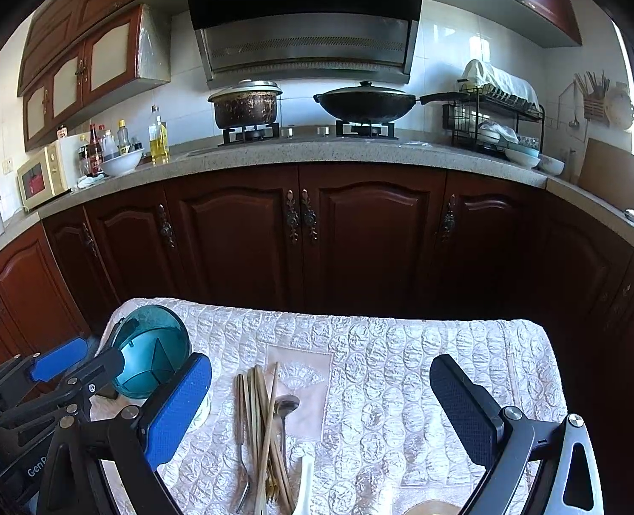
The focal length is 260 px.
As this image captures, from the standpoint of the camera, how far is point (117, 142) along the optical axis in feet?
2.957

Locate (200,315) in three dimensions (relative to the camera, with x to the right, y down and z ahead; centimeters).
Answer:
(-20.1, 9.6, 41.1)

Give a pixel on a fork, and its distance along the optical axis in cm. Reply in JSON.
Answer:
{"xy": [243, 470], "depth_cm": 22.7}

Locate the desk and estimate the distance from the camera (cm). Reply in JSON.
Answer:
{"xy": [399, 342], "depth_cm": 35.7}

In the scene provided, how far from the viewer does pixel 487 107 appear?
85.9cm

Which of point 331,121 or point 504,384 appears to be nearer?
point 504,384

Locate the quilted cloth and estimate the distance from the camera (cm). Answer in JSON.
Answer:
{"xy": [399, 363], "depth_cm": 34.3}

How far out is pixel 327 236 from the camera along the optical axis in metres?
0.732

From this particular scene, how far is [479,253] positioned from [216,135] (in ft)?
3.965

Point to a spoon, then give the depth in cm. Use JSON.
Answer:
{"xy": [286, 406], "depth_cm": 31.2}

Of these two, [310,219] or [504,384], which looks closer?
[504,384]

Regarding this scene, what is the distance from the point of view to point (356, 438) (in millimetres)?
268

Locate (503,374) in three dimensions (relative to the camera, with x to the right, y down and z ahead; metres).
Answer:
(0.287, 0.171, 0.297)

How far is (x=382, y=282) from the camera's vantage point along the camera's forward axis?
797 mm

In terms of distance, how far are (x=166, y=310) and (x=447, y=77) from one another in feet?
4.476

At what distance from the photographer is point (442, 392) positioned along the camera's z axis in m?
0.089

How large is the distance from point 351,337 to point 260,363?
0.472 feet

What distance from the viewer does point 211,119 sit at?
1.057 meters

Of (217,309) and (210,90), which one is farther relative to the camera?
(210,90)

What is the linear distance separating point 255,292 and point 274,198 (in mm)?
320

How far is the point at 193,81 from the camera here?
949 millimetres
